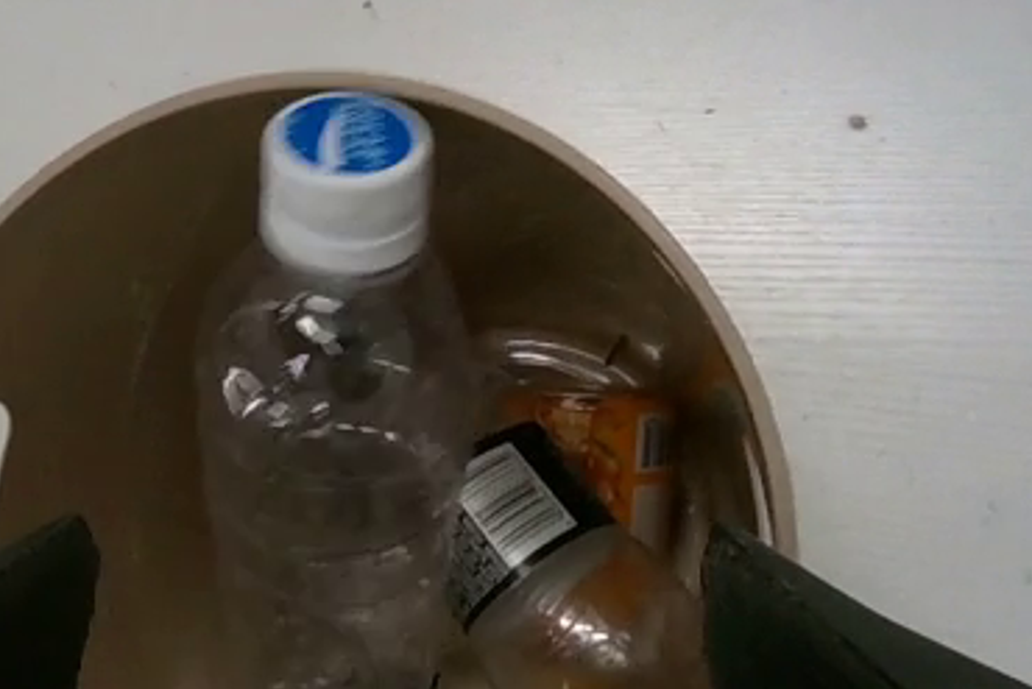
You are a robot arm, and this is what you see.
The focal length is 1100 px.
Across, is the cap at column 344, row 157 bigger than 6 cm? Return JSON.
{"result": false}

